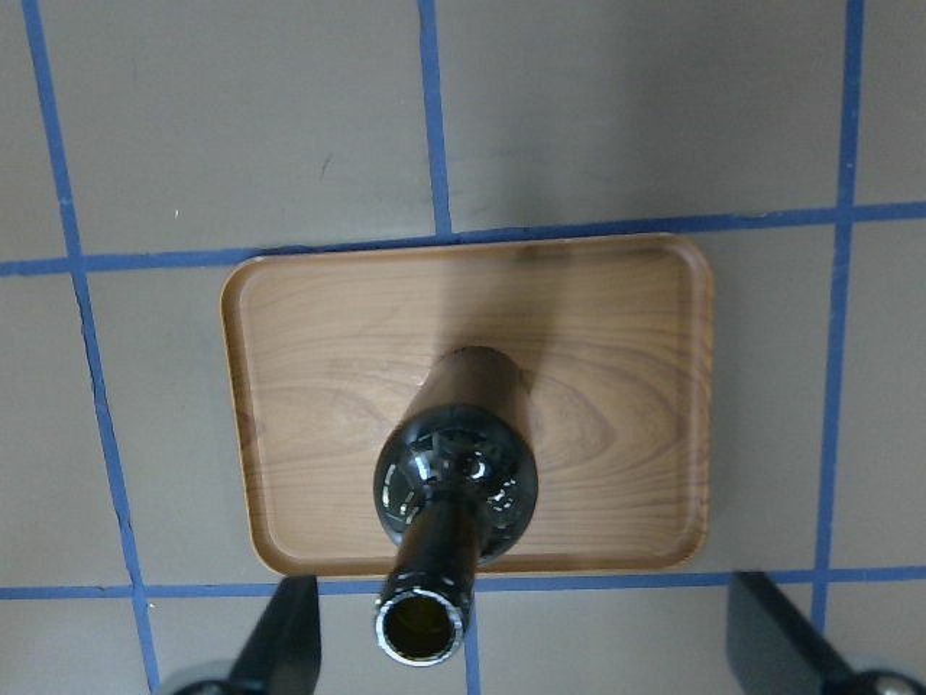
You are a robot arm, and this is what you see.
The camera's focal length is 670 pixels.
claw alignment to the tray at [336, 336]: Left: 4.0 inches and up: 1.3 inches
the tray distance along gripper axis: 11.3 inches
